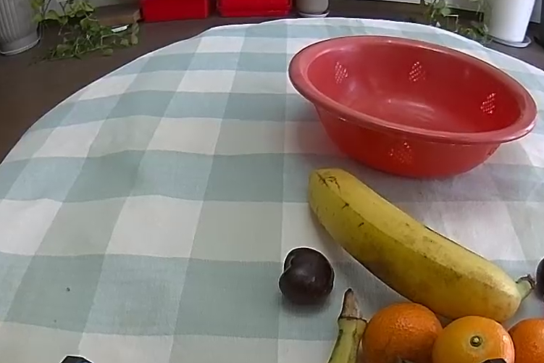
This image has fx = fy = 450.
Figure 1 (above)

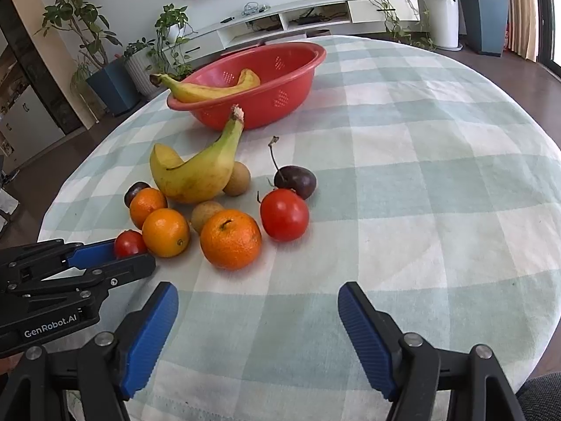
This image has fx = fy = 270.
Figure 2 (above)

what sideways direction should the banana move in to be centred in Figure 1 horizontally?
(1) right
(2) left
(2) left
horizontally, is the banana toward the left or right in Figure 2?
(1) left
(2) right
(1) left
